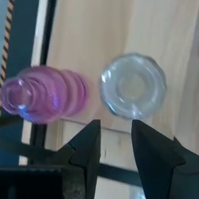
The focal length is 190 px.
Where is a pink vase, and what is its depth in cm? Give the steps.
Position in the image: (42, 93)
Edge pixels: (43, 65), (43, 123)
Span in pixels = 123 - 65 = 58 px
Actual span: about 5.7 cm
Distance from the camera = focal length * actual span / span in pixels = 190 * 5.7 / 58 = 18.7 cm
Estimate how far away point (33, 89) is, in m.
0.160
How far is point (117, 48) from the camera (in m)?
0.264
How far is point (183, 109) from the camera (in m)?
0.294
